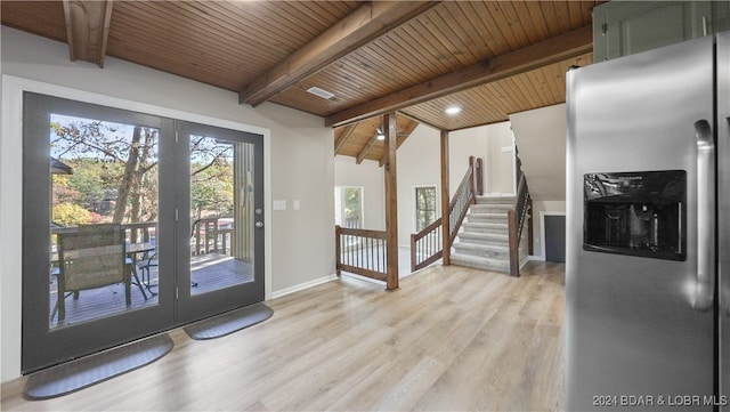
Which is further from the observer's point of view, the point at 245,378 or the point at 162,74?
the point at 162,74

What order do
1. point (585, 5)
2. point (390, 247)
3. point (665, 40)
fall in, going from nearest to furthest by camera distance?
point (665, 40) < point (585, 5) < point (390, 247)

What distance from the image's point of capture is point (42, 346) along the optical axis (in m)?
2.07

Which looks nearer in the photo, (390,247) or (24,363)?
(24,363)

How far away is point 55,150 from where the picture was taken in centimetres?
216

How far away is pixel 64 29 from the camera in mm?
2047

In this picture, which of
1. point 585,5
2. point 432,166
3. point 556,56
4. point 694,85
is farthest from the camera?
point 432,166

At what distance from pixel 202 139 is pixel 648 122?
3422mm

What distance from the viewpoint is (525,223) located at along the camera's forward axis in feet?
18.0

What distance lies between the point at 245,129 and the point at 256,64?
88 cm

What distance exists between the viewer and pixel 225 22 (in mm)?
1965

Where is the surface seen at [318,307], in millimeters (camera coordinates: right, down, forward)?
(-532, 1169, 3223)

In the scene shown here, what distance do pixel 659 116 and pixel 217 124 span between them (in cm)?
342

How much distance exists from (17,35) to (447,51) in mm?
3240

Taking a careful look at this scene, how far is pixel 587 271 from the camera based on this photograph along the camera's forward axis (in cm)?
129

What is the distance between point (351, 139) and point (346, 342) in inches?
243

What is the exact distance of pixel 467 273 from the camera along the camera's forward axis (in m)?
4.67

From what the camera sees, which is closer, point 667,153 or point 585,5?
point 667,153

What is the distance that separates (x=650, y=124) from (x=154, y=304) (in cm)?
370

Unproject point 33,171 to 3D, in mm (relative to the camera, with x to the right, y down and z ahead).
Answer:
(-2426, -251, 2049)

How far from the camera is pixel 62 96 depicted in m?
2.17

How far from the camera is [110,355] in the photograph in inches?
88.9

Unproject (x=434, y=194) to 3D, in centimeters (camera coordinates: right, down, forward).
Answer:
(213, -35, 865)
